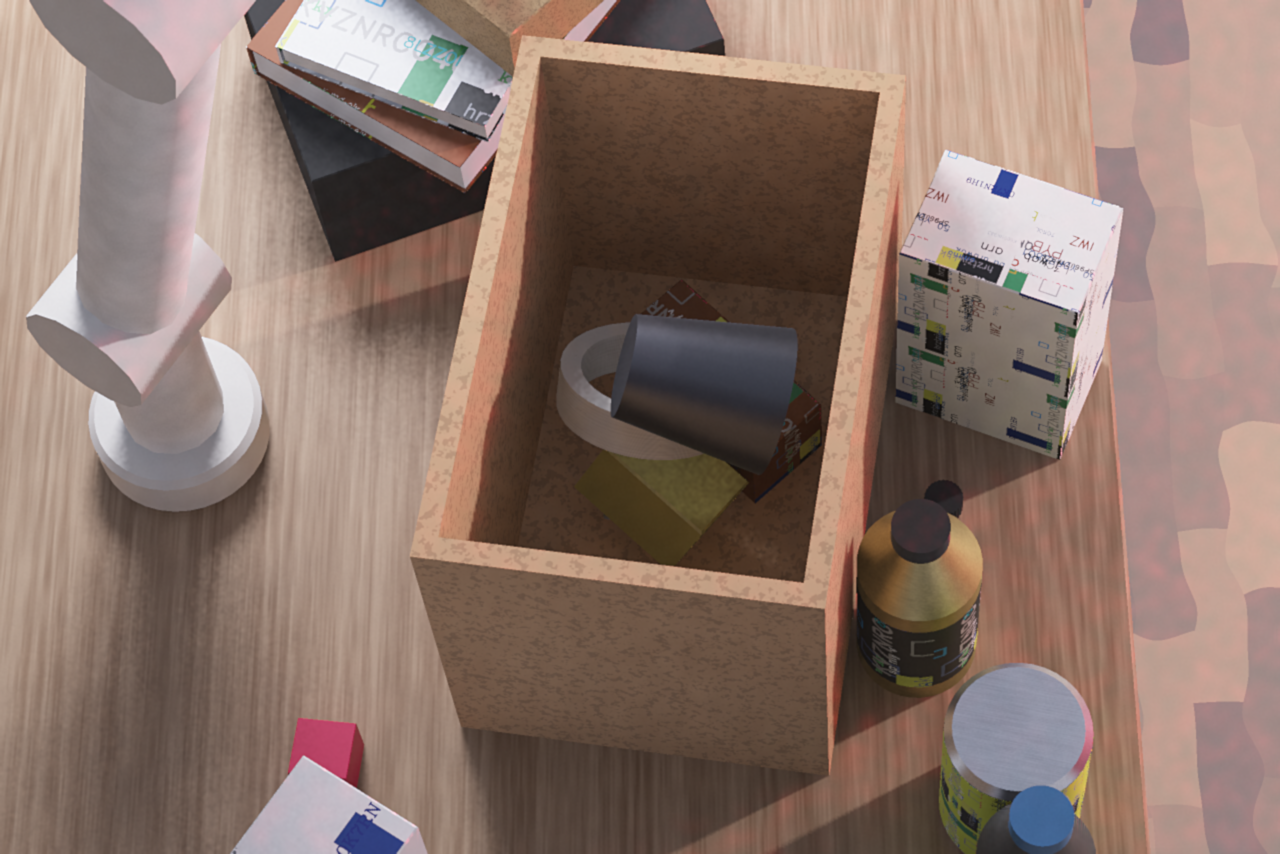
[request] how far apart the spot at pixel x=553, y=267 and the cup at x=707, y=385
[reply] Approximately 0.20 m.
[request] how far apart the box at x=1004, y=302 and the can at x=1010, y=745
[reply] Approximately 0.23 m.
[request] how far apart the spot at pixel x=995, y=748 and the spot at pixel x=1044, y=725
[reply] Approximately 0.03 m.
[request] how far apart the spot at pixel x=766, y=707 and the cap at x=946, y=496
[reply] Approximately 0.20 m.
